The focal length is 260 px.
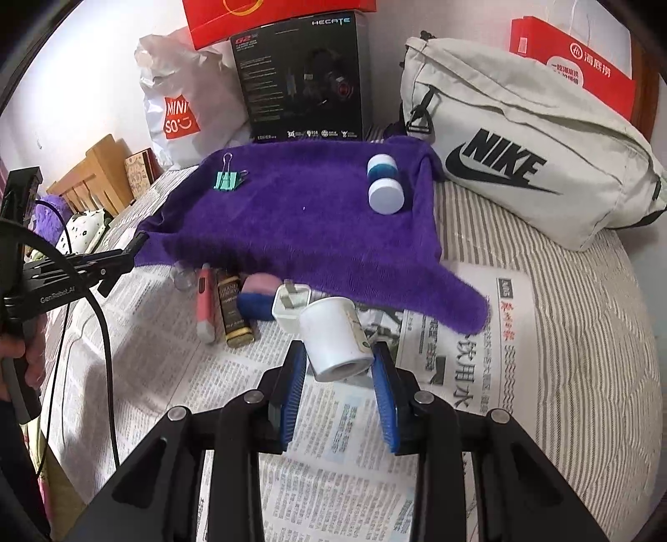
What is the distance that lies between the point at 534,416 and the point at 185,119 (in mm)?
579

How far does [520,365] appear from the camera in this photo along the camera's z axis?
0.151m

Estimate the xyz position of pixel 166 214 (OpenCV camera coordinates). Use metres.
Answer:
(-0.233, -0.094, 0.279)

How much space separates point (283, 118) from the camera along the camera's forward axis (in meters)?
0.374

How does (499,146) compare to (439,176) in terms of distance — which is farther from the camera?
(439,176)

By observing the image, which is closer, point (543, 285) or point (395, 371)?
point (395, 371)

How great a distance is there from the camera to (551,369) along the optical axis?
0.148 meters

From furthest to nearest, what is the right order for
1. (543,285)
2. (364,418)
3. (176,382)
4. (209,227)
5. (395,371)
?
(209,227) → (543,285) → (176,382) → (364,418) → (395,371)

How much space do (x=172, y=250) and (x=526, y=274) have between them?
36.1 centimetres

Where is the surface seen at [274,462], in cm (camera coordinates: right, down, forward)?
(-4.2, 11.6, 13.3)

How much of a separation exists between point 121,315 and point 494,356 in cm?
37.6

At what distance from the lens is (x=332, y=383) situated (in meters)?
0.168

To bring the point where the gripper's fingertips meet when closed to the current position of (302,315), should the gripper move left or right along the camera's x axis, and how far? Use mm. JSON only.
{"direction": "left", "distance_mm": 19}

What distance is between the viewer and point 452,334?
17.8 cm

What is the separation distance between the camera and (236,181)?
31.9 cm

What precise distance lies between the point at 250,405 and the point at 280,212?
0.241m

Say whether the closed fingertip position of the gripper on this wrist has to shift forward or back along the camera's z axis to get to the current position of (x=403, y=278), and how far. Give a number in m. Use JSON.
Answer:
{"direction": "forward", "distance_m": 0.048}

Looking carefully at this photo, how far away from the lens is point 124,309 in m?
0.223

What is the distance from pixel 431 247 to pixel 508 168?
0.505ft

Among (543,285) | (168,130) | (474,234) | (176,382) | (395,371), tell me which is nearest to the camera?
(395,371)

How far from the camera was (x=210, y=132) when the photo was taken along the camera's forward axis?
1.173ft

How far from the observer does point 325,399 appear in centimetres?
16.1

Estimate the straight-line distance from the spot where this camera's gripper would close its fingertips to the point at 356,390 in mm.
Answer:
51

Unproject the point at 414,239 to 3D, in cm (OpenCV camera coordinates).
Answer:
(6.5, -3.8, 21.3)

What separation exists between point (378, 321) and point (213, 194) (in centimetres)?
29.9

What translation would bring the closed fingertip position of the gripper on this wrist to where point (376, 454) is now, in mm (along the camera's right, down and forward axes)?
(23, 70, 4)

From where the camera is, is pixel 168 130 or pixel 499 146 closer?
pixel 499 146
